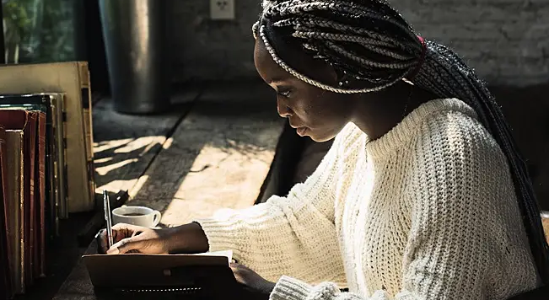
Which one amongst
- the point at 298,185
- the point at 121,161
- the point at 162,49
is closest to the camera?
the point at 298,185

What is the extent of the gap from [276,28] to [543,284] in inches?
22.1

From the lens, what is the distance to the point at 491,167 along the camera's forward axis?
146 cm

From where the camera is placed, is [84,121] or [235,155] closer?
[84,121]

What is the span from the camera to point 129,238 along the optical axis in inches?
68.1

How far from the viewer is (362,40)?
4.89 feet

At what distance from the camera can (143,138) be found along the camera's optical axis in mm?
2843

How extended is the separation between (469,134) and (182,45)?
2.26 metres

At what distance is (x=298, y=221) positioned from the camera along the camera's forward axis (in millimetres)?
1874

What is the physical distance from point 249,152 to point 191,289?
1098 mm

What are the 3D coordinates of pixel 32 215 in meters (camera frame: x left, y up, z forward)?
(0.43, -0.12, 1.81)

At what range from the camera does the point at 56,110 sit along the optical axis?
78.8 inches

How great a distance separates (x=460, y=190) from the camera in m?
1.43

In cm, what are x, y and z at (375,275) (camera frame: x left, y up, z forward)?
(-16, -20, 159)

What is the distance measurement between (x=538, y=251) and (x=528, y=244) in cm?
3

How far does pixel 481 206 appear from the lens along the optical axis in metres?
1.43

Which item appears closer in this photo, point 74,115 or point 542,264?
point 542,264

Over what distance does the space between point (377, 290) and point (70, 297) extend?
54 cm

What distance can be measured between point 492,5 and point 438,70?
79.0 inches

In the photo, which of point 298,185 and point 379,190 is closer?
point 379,190

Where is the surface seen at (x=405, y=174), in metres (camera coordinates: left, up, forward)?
(-0.20, -0.04, 1.56)

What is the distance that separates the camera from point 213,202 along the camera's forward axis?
2216mm

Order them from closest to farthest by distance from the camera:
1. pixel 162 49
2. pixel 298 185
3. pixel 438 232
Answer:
pixel 438 232, pixel 298 185, pixel 162 49
